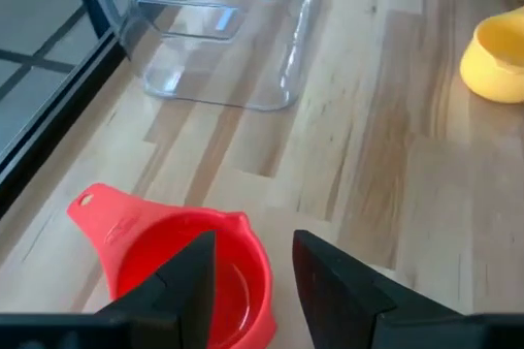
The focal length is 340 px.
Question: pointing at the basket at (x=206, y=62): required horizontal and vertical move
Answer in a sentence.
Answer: Correction is 32 mm to the left and 60 mm up.

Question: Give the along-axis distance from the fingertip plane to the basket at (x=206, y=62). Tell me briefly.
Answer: Around 250 mm forward.

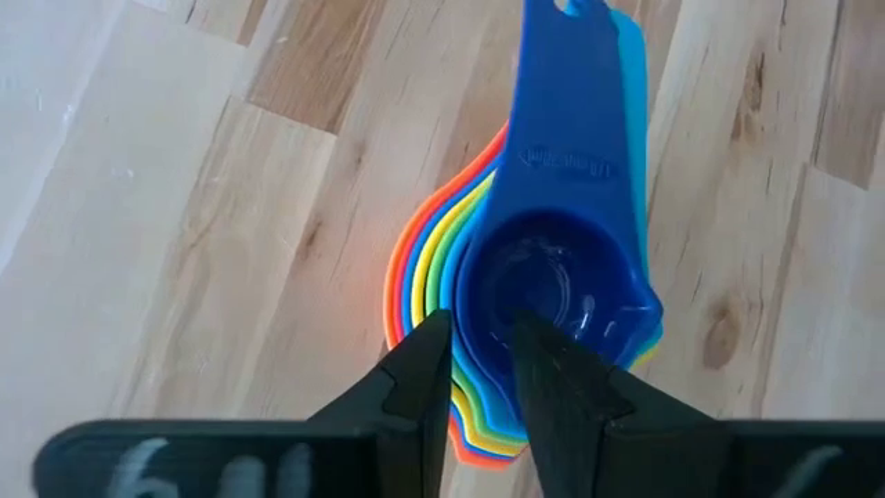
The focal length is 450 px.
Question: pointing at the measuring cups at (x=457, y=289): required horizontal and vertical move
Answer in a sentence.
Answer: Correction is 7 mm to the left and 6 mm up.

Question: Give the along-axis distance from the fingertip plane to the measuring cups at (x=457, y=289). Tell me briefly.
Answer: Around 11 mm forward.

